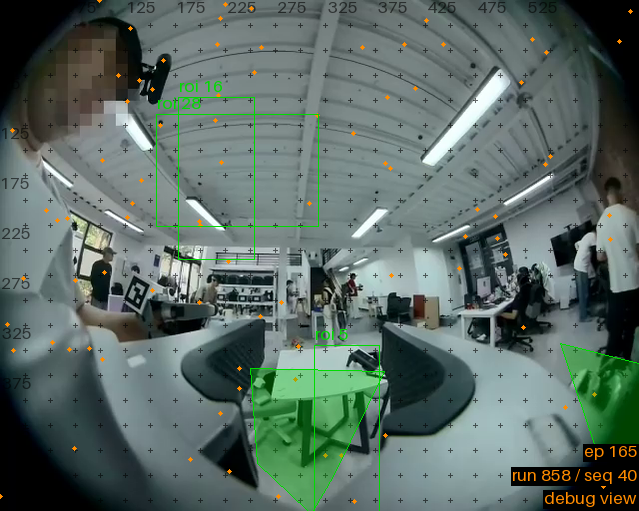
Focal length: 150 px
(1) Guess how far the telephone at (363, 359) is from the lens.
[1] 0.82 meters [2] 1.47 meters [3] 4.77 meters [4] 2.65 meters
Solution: 1
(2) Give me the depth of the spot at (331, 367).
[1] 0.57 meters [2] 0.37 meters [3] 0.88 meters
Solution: 3
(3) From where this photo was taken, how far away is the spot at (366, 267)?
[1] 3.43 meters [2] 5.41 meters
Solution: 2
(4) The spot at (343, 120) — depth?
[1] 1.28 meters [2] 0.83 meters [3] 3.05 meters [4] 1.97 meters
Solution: 1
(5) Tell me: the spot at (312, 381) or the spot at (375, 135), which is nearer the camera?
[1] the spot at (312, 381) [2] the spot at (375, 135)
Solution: 1
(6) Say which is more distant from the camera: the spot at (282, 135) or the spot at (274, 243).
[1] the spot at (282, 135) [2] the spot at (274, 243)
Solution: 2
